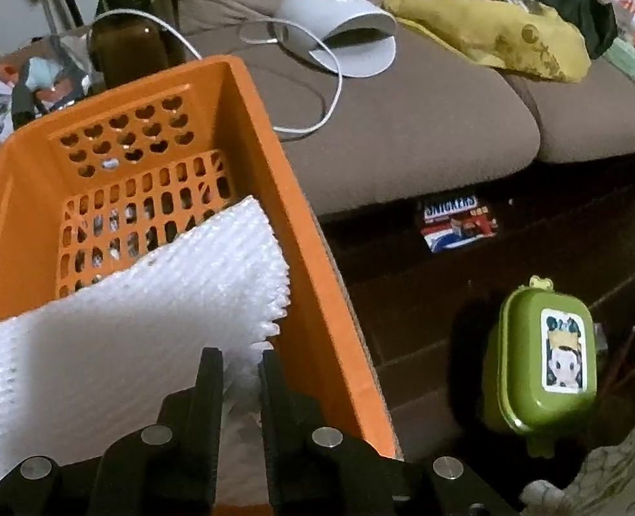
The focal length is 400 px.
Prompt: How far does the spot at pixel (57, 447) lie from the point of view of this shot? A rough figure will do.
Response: around 5 in

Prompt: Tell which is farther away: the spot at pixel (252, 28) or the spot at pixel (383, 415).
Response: the spot at pixel (252, 28)

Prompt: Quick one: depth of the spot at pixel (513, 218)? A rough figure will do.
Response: around 37 in

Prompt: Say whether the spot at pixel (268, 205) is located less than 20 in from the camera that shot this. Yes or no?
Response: yes

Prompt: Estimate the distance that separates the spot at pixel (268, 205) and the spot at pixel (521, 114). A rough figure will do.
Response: around 22 in

